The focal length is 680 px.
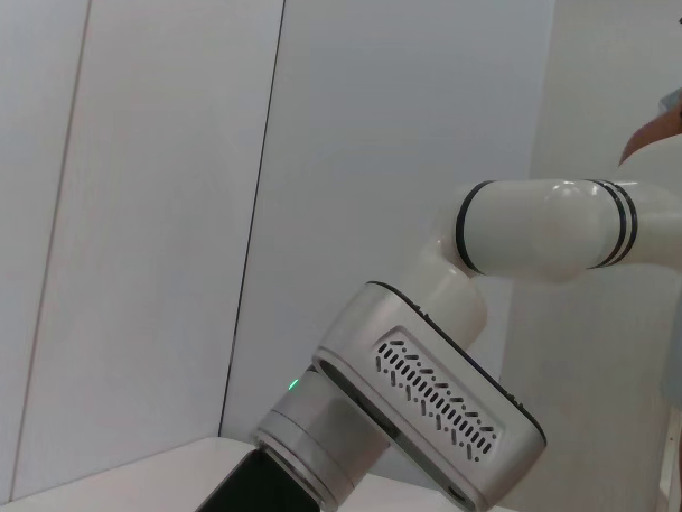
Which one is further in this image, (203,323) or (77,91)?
(203,323)

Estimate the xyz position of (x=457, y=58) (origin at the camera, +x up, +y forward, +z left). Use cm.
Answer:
(27.6, 95.9, -16.3)

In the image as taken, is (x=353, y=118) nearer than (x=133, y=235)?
No

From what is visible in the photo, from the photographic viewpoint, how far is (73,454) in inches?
27.17

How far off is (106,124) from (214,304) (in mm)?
313

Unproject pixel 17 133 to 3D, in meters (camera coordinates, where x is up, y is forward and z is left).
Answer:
(0.103, 0.581, 0.273)

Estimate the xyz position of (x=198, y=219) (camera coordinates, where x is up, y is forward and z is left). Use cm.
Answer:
(4.7, 85.8, 17.9)

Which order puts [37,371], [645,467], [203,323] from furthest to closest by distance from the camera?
[645,467] → [203,323] → [37,371]

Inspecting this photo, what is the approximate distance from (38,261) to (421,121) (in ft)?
1.810

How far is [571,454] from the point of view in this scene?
1765mm

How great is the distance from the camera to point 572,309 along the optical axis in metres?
1.790

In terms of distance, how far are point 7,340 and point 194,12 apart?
42.7 cm

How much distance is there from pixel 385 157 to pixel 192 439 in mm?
468

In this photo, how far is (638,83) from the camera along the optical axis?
1.792 m

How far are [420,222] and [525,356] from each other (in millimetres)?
978

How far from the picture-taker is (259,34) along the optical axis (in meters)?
0.944

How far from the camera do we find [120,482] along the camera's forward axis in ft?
2.375

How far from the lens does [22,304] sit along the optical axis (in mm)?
608

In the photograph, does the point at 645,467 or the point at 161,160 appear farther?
the point at 645,467

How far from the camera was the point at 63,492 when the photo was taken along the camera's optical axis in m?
0.667

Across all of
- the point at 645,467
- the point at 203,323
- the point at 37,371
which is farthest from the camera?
the point at 645,467

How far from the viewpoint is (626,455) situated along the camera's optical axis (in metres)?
1.743

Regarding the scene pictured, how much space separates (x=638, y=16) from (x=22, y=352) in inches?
68.41
